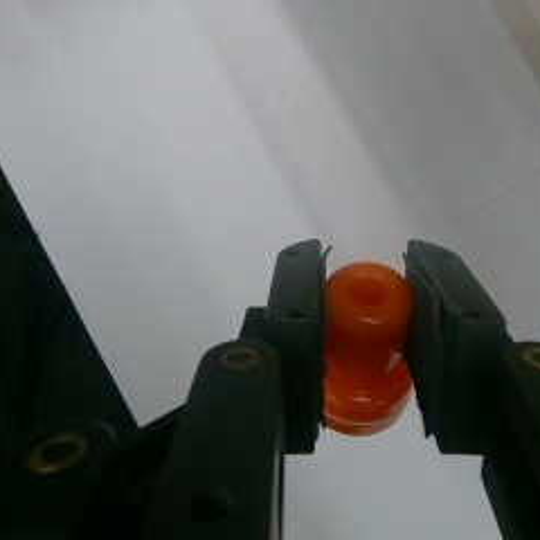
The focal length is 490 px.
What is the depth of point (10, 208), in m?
0.376
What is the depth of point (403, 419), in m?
0.277
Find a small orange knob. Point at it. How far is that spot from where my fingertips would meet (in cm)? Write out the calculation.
Where the fingertips would meet: at (363, 298), depth ≈ 11.2 cm
Small orange knob: at (367, 343), depth ≈ 9.4 cm
Ahead = object depth − fingertip depth = 9.4 − 11.2 = -1.8 cm
Right of the fingertips ≈ -0.1 cm
Down from the fingertips ≈ 0.8 cm
Distance = √(ahead² + right² + down²) = √((-1.8)² + (-0.1)² + 0.8²) = 2.0 cm
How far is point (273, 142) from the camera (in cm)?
29.0
